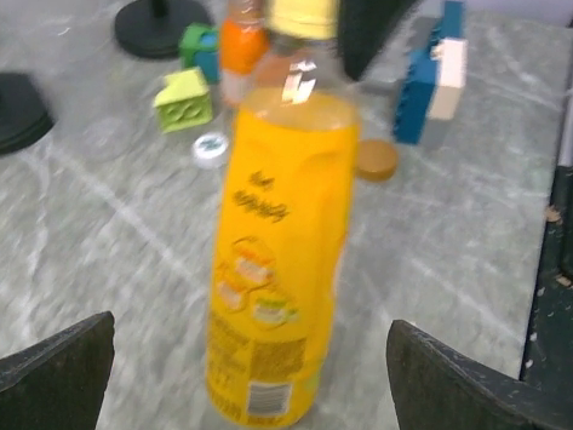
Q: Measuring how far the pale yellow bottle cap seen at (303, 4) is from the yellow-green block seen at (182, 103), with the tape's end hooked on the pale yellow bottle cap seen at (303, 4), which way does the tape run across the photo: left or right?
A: left
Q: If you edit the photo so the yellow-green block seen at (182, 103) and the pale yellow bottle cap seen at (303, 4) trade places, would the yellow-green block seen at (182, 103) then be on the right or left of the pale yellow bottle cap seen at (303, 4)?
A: right
